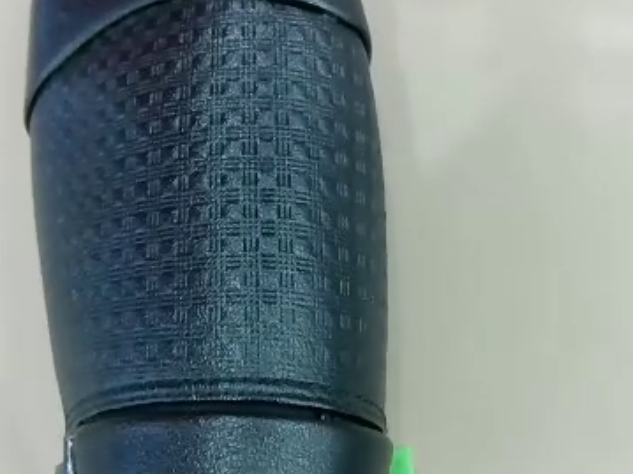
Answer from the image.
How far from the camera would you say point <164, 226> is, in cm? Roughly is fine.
About 10 cm.

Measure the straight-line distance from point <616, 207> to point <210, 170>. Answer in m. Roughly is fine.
About 0.12 m.

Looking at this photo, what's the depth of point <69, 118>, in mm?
About 113 mm.

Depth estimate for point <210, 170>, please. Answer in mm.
About 104 mm.

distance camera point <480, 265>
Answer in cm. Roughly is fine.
About 18 cm.

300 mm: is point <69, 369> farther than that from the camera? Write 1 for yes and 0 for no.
0

